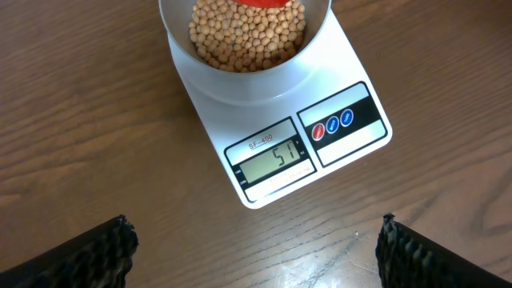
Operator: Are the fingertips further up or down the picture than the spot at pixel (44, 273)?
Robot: up
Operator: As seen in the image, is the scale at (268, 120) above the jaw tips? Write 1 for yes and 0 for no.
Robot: 1
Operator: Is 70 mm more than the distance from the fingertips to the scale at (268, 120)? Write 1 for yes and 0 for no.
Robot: 0
